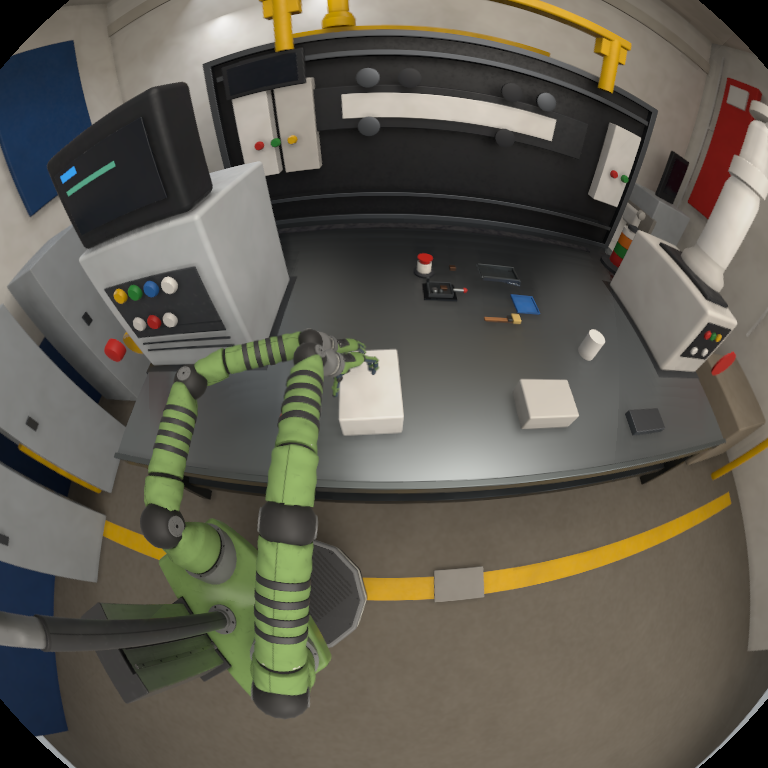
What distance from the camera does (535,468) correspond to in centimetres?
100.4

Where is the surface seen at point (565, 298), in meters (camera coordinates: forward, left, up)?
(1.574, -1.129, 0.532)

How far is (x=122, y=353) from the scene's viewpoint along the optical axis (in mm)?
1096

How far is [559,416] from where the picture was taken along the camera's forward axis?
3.333 ft

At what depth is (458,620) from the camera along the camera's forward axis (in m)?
1.314

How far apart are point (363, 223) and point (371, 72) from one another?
3.705 ft

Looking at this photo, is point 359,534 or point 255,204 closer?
point 255,204

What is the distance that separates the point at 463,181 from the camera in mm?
1831

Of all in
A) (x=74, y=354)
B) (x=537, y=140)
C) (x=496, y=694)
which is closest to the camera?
(x=496, y=694)

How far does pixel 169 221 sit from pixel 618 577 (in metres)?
3.049

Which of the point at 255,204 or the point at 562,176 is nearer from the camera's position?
the point at 255,204

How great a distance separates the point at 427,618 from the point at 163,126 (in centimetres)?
239.3

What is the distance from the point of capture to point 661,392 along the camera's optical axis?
1.183m

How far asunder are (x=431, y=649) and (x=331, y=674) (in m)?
0.599

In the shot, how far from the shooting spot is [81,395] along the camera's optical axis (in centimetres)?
141.2

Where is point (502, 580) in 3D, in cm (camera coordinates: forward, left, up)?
(143.1, -71.2, -118.1)

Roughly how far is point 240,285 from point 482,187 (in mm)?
1909

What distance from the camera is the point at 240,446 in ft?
3.473

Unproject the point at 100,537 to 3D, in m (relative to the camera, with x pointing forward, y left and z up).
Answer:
(1.383, 2.262, -1.225)

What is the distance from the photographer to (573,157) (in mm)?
1435

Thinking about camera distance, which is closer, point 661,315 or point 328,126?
point 661,315

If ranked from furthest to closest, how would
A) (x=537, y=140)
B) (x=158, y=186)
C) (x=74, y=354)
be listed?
(x=74, y=354) → (x=537, y=140) → (x=158, y=186)

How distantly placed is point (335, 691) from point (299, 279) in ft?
8.064
